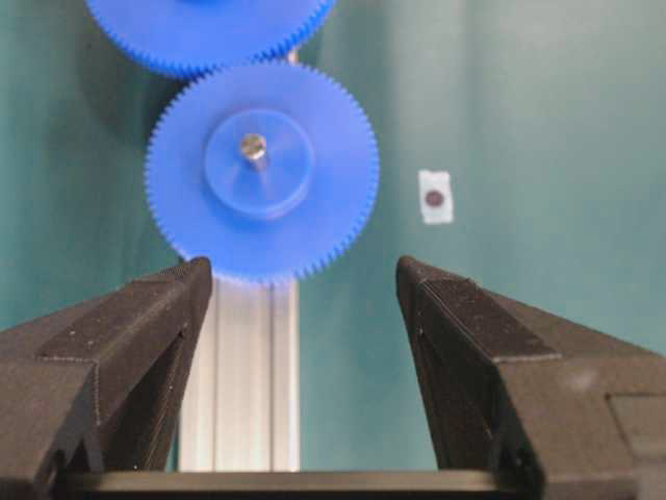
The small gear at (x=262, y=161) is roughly 12.0 cm across.
